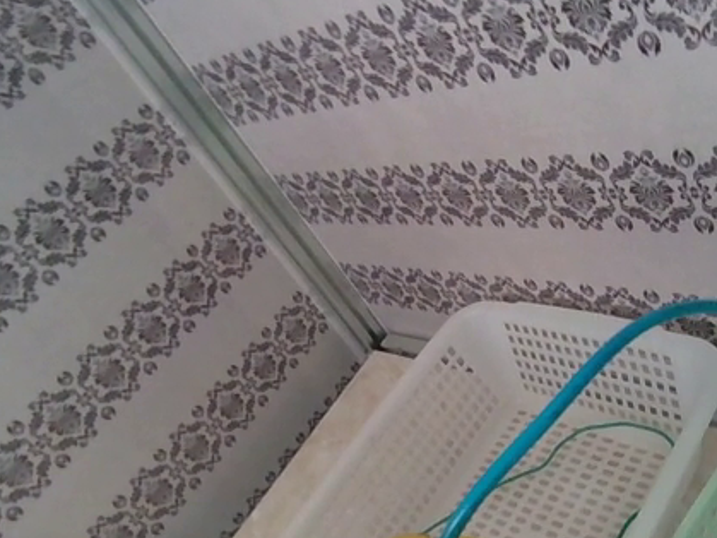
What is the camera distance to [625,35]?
374mm

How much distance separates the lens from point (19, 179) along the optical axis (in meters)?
0.64

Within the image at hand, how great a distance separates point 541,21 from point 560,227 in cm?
17.4

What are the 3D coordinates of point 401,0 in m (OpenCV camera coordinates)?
(0.030, -0.179, 0.465)

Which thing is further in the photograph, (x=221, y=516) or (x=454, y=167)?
(x=221, y=516)

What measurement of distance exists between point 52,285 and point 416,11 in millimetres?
425

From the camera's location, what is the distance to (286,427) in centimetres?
83.6

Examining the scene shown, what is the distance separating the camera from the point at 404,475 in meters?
0.58

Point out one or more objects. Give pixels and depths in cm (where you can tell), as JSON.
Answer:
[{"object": "thin blue cable", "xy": [705, 309]}, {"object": "white basket", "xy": [401, 448], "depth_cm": 58.0}, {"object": "dark green cable", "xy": [618, 424]}]

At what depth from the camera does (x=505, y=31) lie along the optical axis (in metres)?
0.43

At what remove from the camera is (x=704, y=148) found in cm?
39.1

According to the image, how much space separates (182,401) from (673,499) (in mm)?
529

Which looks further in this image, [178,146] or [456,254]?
[178,146]

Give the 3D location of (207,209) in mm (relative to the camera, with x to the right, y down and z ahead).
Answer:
(-160, -62, 754)

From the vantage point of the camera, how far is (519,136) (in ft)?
1.58

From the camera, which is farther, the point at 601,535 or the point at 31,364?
the point at 31,364

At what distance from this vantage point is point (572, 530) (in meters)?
0.50

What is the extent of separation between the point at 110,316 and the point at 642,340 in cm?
50.5
